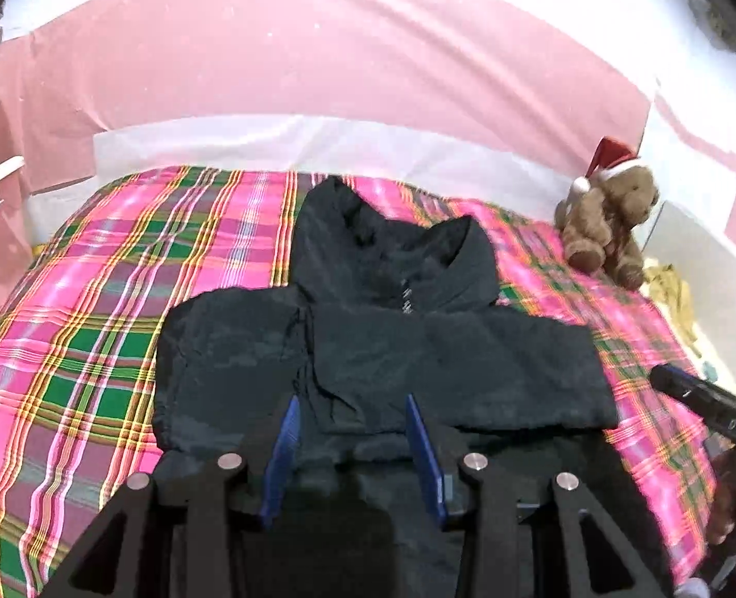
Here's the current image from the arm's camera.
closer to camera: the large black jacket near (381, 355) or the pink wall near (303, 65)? large black jacket
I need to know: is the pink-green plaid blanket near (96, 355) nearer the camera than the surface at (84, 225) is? Yep
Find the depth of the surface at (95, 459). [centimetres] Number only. 16.8
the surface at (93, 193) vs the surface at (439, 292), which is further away surface at (93, 193)
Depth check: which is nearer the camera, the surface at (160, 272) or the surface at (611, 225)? surface at (160, 272)
